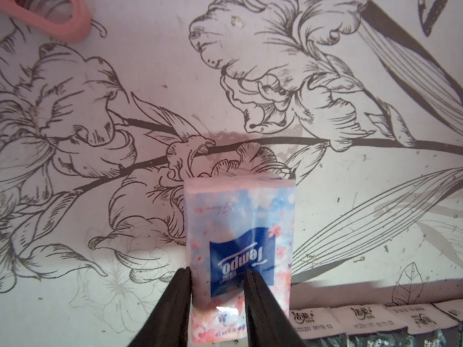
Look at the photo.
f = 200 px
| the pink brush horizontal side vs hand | left |
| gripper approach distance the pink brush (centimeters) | 4 |
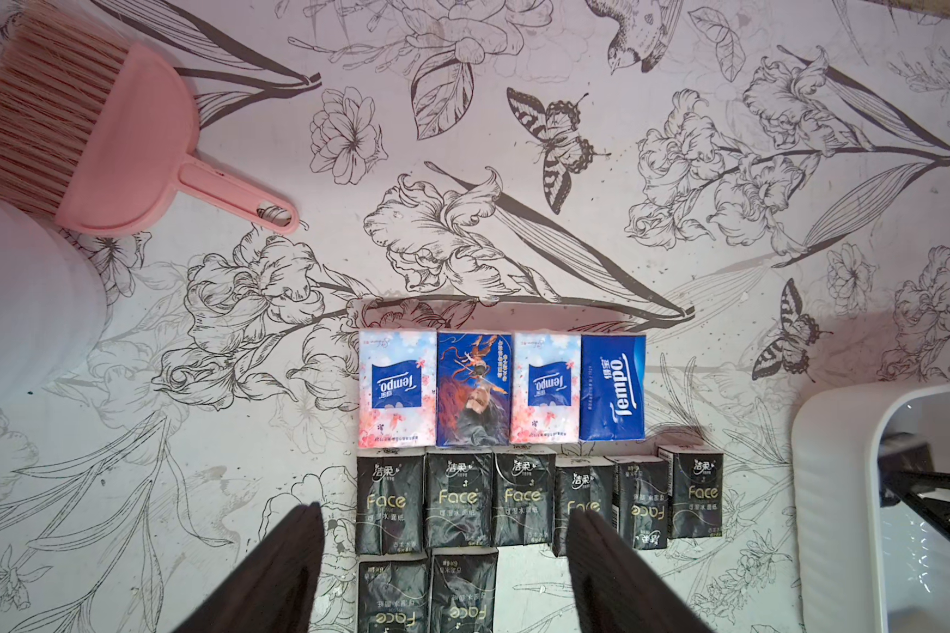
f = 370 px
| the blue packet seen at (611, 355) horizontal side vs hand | right |
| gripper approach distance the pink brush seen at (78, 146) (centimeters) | 19 |
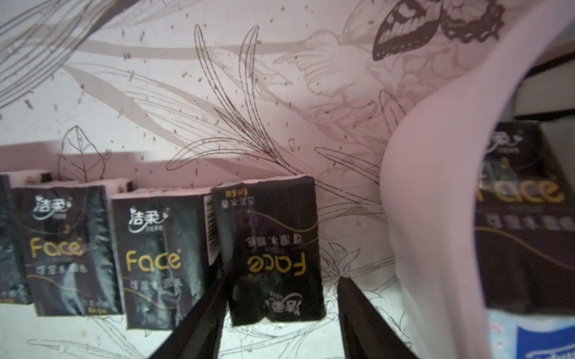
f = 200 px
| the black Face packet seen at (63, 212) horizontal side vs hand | left |
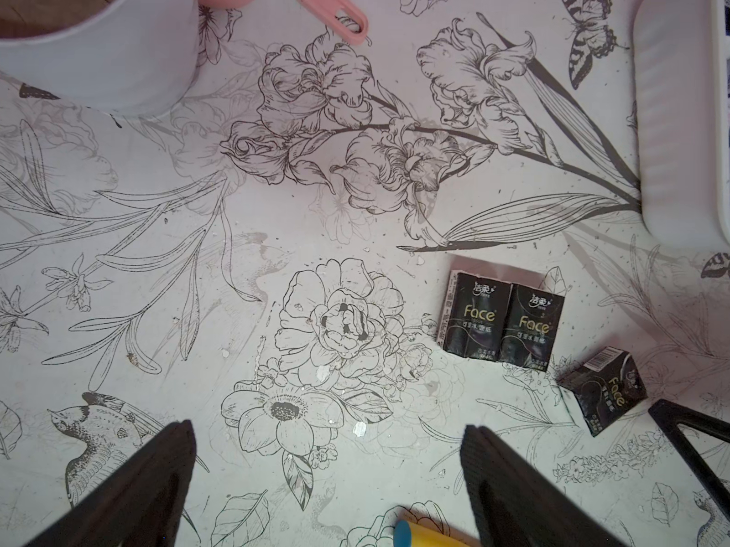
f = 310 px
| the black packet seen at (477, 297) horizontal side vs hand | right |
